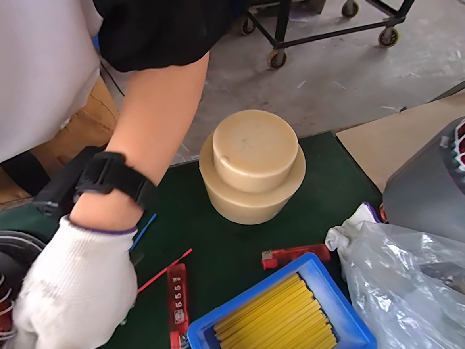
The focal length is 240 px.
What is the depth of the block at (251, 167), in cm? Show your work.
Edges: (251, 109), (251, 225)
Real size ≈ 12.7 cm
Size in the image = 225 − 109 = 116 px
Distance = focal length × real size / size in the image = 240 × 12.7 / 116 = 26.3 cm
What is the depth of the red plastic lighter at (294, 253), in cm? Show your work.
Edges: (261, 260), (329, 252)
Real size ≈ 8.4 cm
Size in the image = √((329 − 261)² + (260 − 252)²) = 68 px
Distance = focal length × real size / size in the image = 240 × 8.4 / 68 = 29.6 cm
